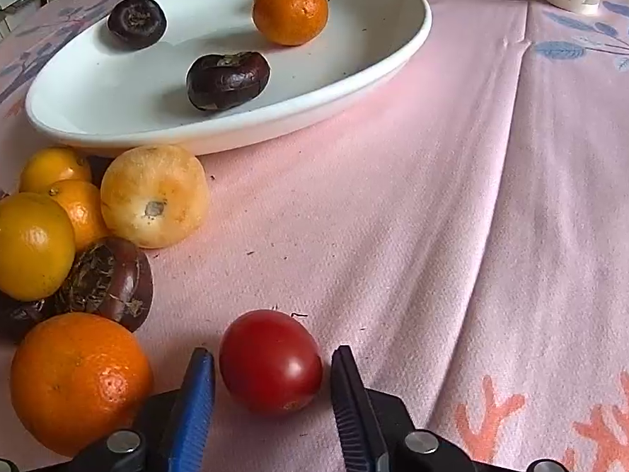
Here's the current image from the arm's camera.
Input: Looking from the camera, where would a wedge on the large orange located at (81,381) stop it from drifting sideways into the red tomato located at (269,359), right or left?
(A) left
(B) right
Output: (B) right
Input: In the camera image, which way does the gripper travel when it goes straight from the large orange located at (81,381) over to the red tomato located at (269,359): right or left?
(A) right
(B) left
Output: (A) right
